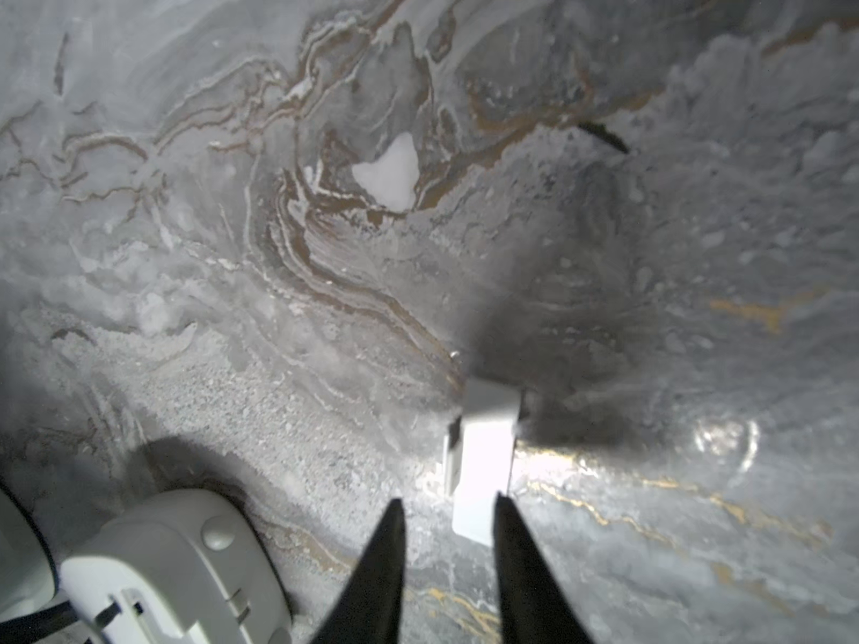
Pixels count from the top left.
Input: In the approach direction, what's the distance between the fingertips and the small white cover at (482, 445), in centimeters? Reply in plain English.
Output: The small white cover at (482, 445) lies ahead of the gripper tips, along the gripper axis, by 2.4 cm.
